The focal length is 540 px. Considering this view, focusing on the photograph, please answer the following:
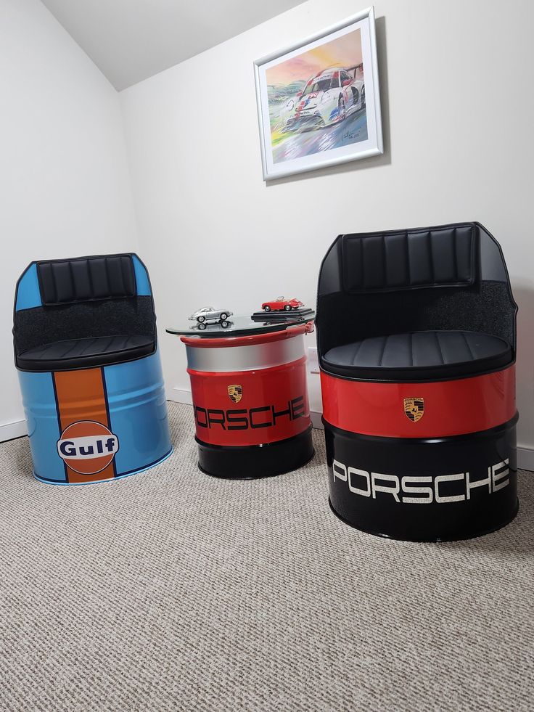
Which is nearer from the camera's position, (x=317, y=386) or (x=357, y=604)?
(x=357, y=604)

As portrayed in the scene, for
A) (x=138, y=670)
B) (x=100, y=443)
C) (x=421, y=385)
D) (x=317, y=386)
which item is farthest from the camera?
(x=317, y=386)

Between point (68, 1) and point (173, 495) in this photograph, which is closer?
point (173, 495)

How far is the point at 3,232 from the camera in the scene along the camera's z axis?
2.85 m

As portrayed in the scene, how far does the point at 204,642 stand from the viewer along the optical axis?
1.23 m

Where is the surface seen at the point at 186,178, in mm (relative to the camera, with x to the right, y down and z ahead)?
(-447, -990, 2998)

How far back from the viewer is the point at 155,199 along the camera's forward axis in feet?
10.6

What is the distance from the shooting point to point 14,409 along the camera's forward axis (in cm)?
294

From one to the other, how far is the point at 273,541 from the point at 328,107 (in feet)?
5.75

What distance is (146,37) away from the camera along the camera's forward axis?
9.34 ft

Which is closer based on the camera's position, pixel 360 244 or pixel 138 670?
pixel 138 670

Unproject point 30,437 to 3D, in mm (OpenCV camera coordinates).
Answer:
(-1012, 347, 2299)

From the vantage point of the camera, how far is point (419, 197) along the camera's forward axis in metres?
2.12

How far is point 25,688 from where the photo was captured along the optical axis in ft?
3.76

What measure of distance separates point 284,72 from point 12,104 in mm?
1501

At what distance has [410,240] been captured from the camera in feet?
5.97

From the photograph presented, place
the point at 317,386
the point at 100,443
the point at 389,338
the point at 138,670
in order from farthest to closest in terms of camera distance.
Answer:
the point at 317,386, the point at 100,443, the point at 389,338, the point at 138,670

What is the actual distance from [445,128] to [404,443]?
1226 mm

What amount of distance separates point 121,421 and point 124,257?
78 cm

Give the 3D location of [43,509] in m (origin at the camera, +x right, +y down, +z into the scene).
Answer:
(-0.83, 0.57, 2.01)

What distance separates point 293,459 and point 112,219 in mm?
1982

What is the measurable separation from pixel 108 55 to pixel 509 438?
9.67ft

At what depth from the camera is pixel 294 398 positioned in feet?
7.12
